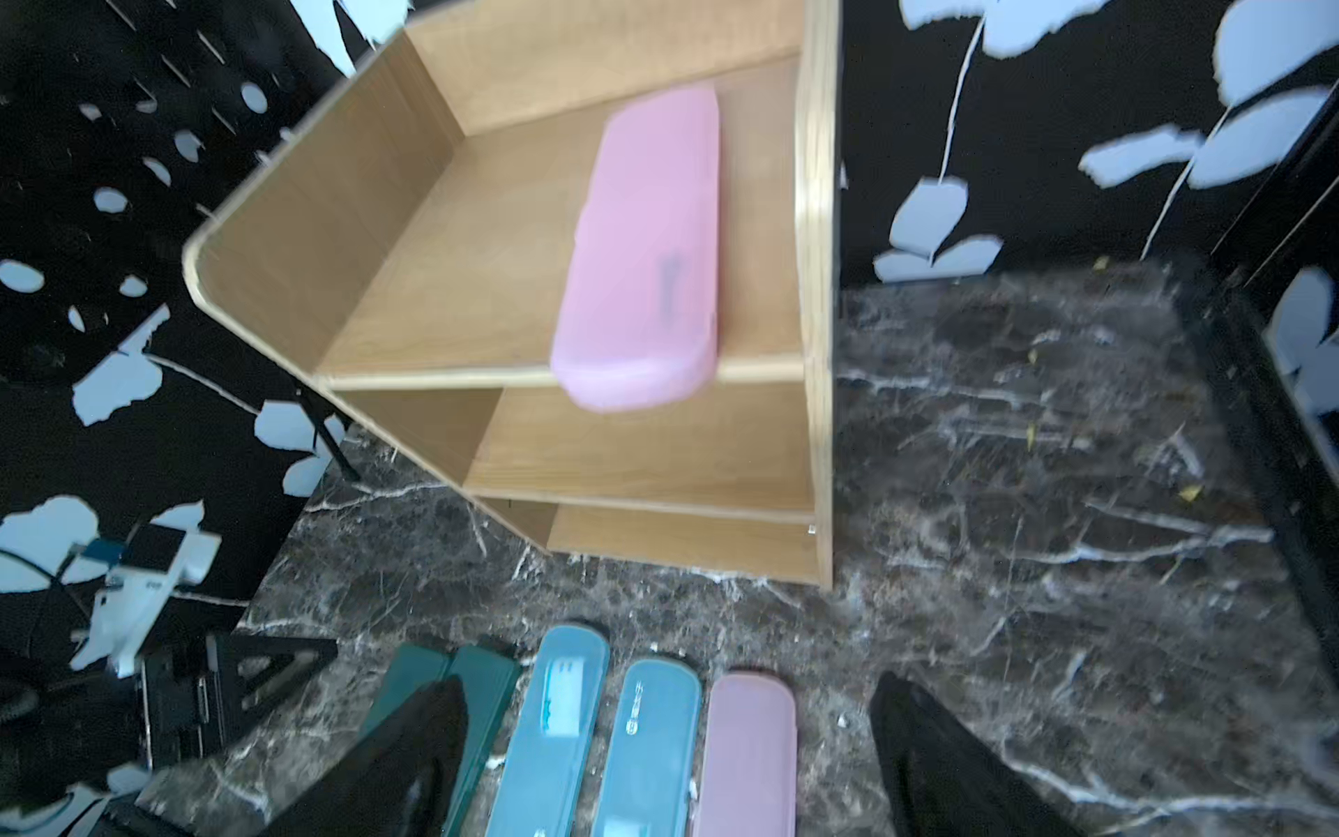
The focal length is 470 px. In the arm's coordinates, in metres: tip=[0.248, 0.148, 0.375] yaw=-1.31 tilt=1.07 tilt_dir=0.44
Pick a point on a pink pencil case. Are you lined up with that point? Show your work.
Pink pencil case: at (634, 338)
Where the gripper would land, going straight down: (807, 741)
Error right in the image ≈ -0.022 m
Error up in the image ≈ 0.119 m
Image right, in the arm's axes = (cos(yaw), sin(yaw)) = (cos(-1.31), sin(-1.31)) = (0.258, -0.966)
Image up, in the arm's axes = (-sin(yaw), cos(yaw)) = (0.966, 0.258)
Move = error right * image right + error up * image up = -0.022 * (0.258, -0.966) + 0.119 * (0.966, 0.258) = (0.109, 0.052) m
Target = tip + move = (0.248, 0.148) + (0.109, 0.052) = (0.357, 0.200) m
Length of the move = sqrt(0.109^2 + 0.052^2) = 0.121 m
Lined up (within 0.02 m)? 0.121 >= 0.02, so no
